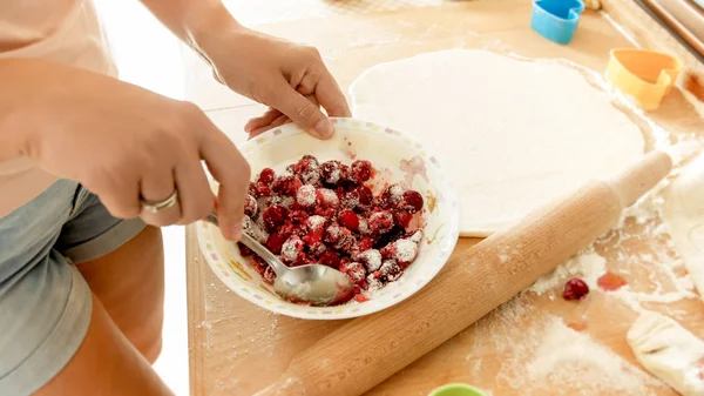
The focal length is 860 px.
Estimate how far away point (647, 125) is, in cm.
87.0
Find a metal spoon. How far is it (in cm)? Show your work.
Pixel: (299, 276)
Edges: (203, 219), (340, 297)
Size in pixels = sqrt((340 - 203)**2 + (297 - 219)**2) = 158 px
True size ~ 12.0 cm
Depth = focal length * true size / size in pixels = 860 * 12.0 / 158 = 65.3 cm
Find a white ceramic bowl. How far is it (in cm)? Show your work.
Pixel: (390, 168)
Edges: (204, 255), (448, 180)
Size in pixels = sqrt((448 - 204)**2 + (255 - 180)**2) = 255 px
True size ~ 21.0 cm
Depth = focal length * true size / size in pixels = 860 * 21.0 / 255 = 70.8 cm
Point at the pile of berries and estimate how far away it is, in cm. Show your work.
Pixel: (334, 221)
Edges: (248, 202), (419, 240)
Size in pixels = sqrt((419 - 248)**2 + (240 - 202)**2) = 175 px
True size ~ 14.1 cm
Depth = focal length * true size / size in pixels = 860 * 14.1 / 175 = 69.3 cm
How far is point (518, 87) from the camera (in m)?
0.91
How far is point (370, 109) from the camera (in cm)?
87.5
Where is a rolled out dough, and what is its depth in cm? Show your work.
Pixel: (500, 127)
Edges: (350, 87), (631, 162)
Size in pixels = sqrt((631 - 350)**2 + (162 - 87)**2) = 291 px
True size ~ 29.3 cm
Depth = focal length * true size / size in pixels = 860 * 29.3 / 291 = 86.6 cm
